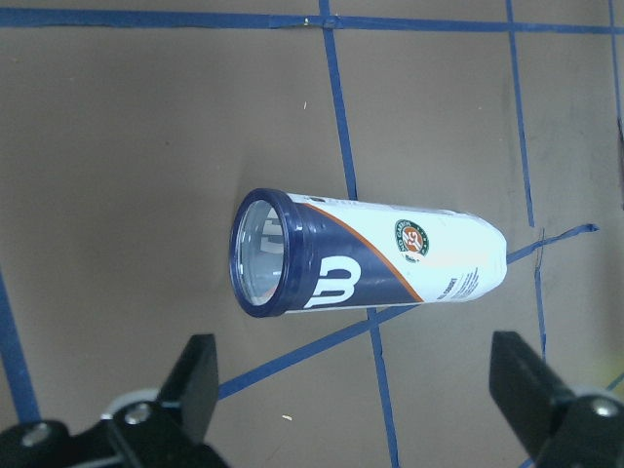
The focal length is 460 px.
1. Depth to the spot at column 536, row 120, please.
approximately 506 millimetres
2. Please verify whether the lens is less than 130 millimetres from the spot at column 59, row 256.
no
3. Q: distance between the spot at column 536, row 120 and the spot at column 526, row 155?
approximately 44 millimetres
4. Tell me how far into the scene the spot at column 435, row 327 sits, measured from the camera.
approximately 420 millimetres
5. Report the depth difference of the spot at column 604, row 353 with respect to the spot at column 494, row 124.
approximately 152 millimetres
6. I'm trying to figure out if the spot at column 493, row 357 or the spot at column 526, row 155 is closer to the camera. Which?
the spot at column 493, row 357
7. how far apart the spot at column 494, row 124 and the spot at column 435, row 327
approximately 214 millimetres
